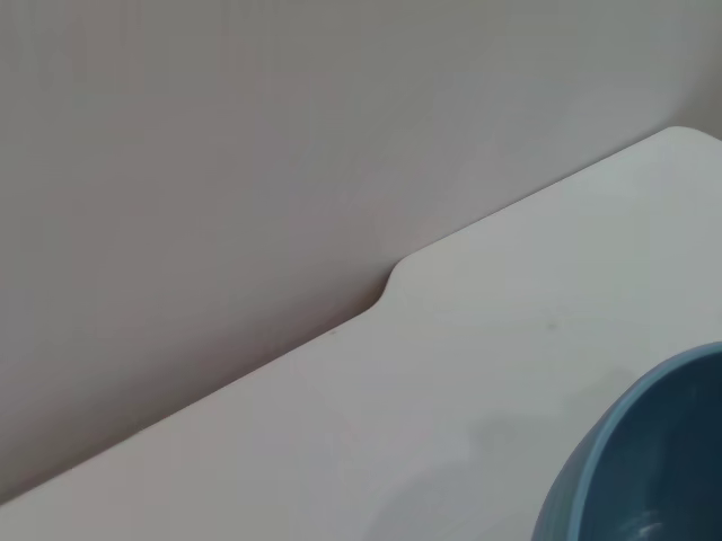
Find the distance between the spot at pixel (548,36) and the camera. Give it in centimetres. Return JSON. Answer: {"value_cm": 41.6}
Measure how far the spot at pixel (548,36) and the spot at pixel (528,87) are from each other. Give it in centimetres. Return JSON. Answer: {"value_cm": 3.2}
Which of these two is further from the camera: the spot at pixel (528,87), the spot at pixel (266,40)? Return JSON. Answer: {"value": "spot at pixel (528,87)"}
From the camera's point of view, how much farther is the spot at pixel (429,127) than the spot at pixel (21,86), in centimetres? Return JSON. Answer: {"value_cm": 16.1}
How far back from the lens is the spot at pixel (377,294), in centimetres? Return JSON. Answer: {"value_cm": 45.8}
Depth to the spot at pixel (653,246), please. Give it in centimetres. Return JSON. Answer: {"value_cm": 49.8}
